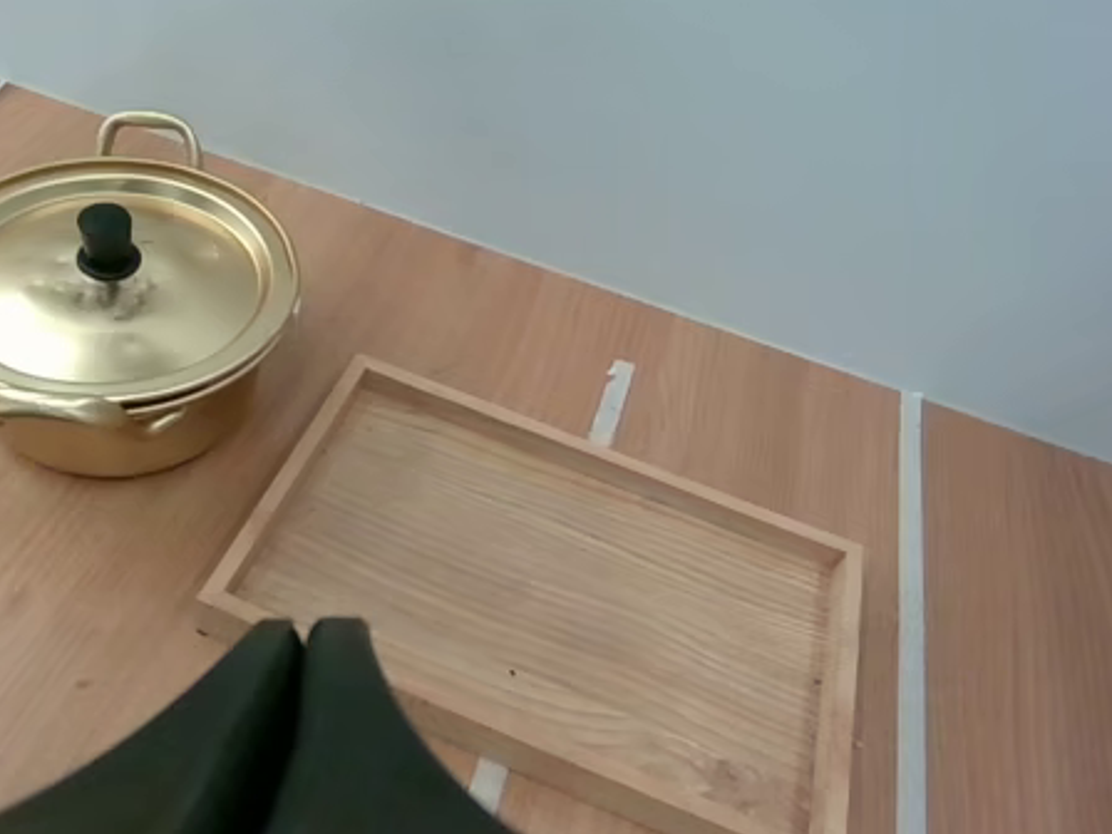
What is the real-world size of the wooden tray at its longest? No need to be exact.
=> 26 cm
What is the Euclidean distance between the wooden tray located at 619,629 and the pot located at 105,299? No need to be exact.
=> 26 cm
